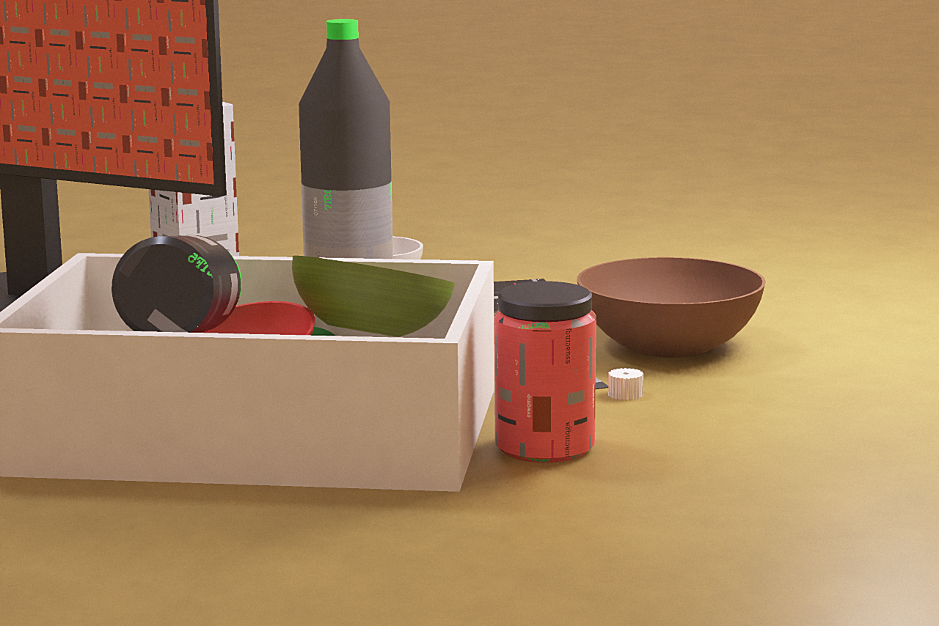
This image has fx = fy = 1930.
Which is the more distant of point (235, 521) and the gear located at (626, 384)?
Answer: the gear located at (626, 384)
how much behind the jar located at (176, 284) is the bottle located at (345, 154)
Answer: 1.0 ft
Give me the depth of the bowl located at (369, 295).
Answer: 5.2 ft
